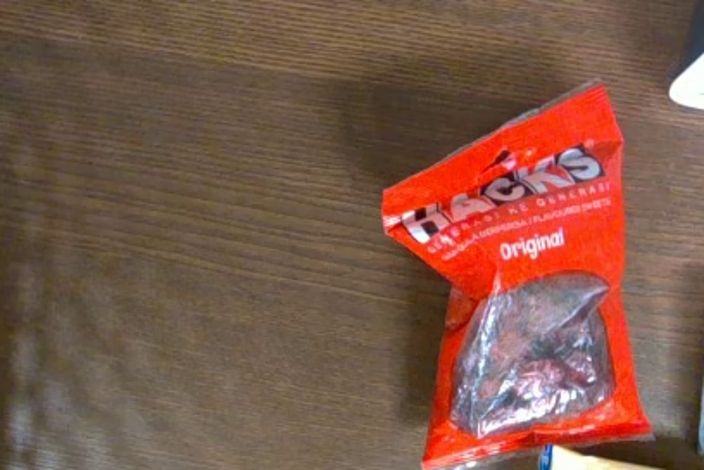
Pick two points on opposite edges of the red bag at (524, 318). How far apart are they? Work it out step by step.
Real span: about 14.3 cm
Edges: (494, 131), (545, 444)
Span in pixels = sqrt((545 - 494)^2 + (444 - 131)^2) = 317 px
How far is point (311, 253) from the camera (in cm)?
28.4
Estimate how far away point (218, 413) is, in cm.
29.8
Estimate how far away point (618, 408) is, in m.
0.258
